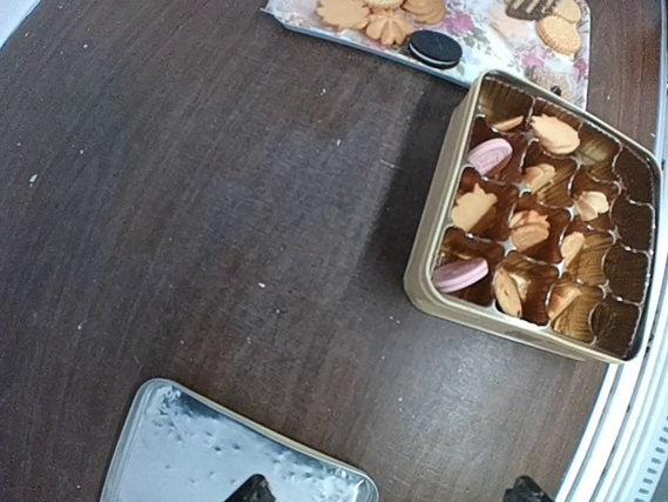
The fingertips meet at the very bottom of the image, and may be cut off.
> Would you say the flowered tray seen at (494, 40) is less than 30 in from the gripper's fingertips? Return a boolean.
true
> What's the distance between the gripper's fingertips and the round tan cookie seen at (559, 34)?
428 mm
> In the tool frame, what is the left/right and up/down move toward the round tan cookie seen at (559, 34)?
right 173 mm, then up 197 mm
